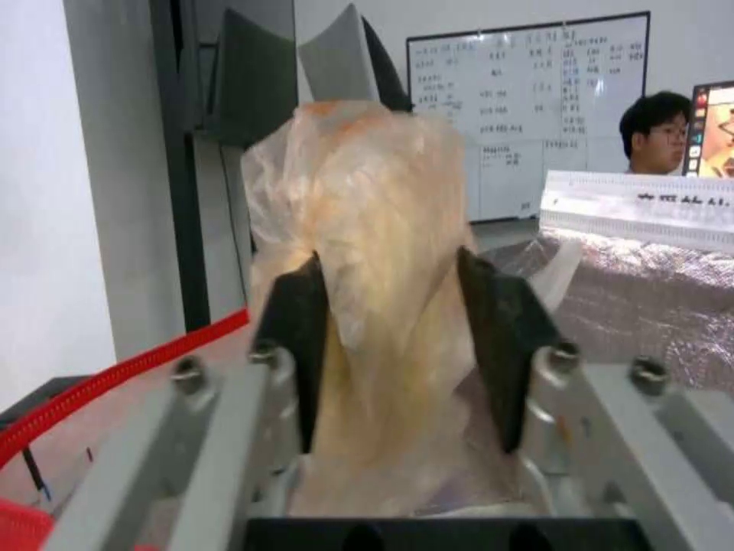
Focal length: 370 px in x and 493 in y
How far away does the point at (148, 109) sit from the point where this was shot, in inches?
The depth is 30.7 in.
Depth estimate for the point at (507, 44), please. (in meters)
The camera is 2.562 m from the point at (507, 44).
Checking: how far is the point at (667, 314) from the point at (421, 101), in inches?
That's roughly 102.3 in.
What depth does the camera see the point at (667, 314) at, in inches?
Its depth is about 8.7 in.
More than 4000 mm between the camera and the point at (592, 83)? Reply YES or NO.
NO
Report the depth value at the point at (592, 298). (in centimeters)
I'd say 25.5 cm.
